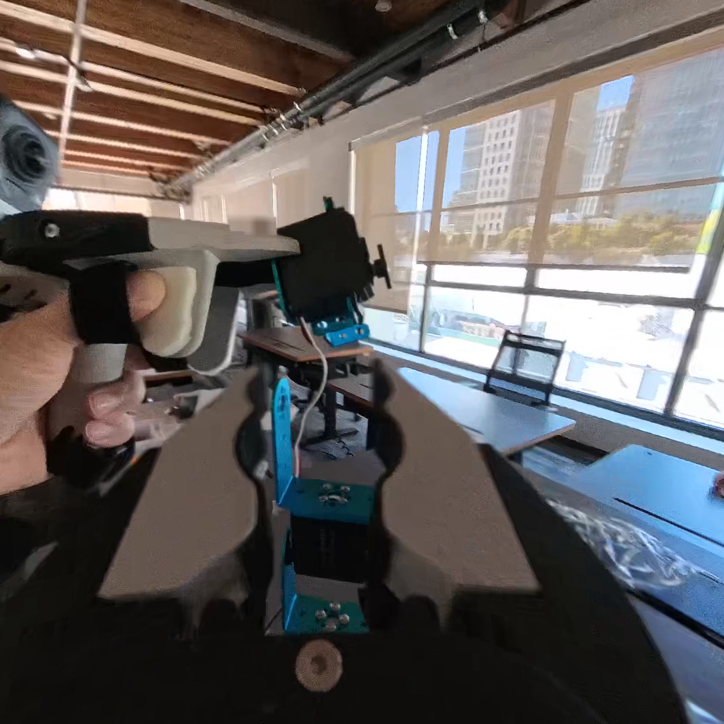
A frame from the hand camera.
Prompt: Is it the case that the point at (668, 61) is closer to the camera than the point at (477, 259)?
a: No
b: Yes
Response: b

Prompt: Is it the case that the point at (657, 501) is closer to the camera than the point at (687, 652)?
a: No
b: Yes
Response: a

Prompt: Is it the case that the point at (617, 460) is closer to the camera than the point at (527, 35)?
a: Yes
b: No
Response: a

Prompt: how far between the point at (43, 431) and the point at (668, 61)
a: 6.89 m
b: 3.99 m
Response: b

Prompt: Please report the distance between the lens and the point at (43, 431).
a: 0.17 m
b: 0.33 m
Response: a

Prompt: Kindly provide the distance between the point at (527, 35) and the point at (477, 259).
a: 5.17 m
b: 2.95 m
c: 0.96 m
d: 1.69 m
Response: d

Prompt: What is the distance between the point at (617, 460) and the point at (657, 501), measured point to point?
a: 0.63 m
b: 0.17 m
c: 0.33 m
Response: c

